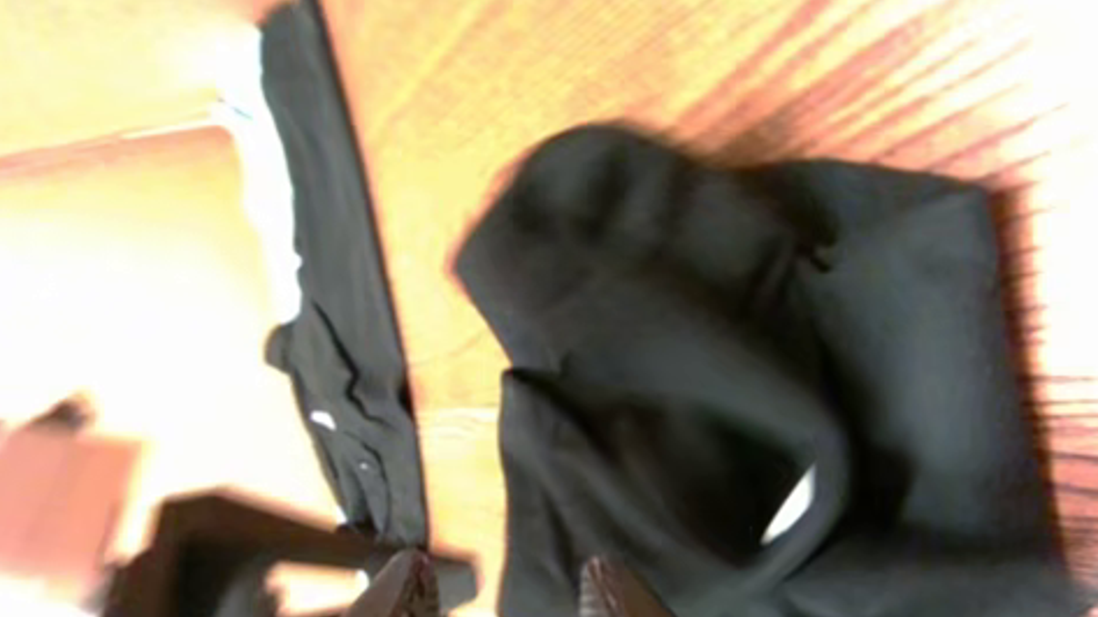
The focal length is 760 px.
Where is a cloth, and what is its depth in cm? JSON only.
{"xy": [741, 316], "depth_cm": 23.4}
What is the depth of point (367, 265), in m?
0.611
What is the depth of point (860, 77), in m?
0.235
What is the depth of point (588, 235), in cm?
27.0
